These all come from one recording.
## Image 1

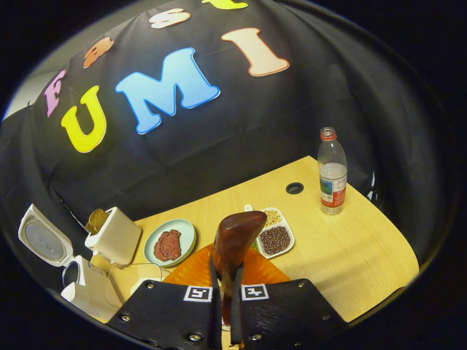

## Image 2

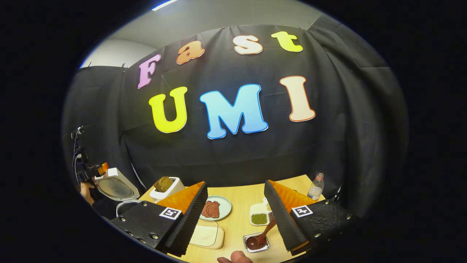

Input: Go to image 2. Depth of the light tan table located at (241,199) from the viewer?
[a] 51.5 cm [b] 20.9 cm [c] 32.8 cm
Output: a
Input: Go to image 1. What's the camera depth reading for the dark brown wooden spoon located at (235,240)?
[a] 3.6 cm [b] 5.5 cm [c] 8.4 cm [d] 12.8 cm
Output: c
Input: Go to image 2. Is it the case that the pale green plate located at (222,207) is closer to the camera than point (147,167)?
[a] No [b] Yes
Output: b
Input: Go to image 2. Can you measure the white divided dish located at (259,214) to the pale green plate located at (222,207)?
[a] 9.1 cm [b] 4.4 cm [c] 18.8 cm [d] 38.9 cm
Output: c
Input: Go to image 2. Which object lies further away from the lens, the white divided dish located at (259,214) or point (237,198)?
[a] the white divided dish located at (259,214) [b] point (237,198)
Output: b
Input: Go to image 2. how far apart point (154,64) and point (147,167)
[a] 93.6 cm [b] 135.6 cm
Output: a
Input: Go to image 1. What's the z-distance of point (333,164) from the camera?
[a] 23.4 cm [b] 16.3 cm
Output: a
